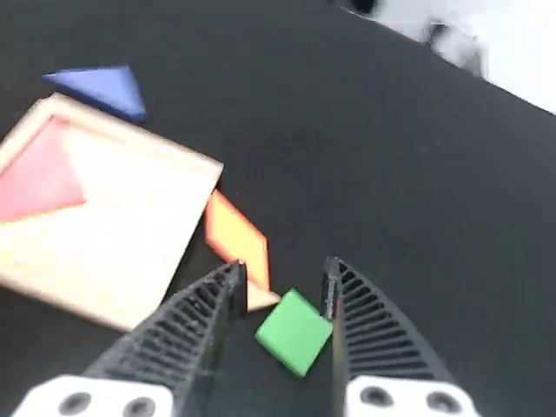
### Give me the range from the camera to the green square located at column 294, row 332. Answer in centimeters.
About 23.4 cm.

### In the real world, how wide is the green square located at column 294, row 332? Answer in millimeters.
About 37 mm.

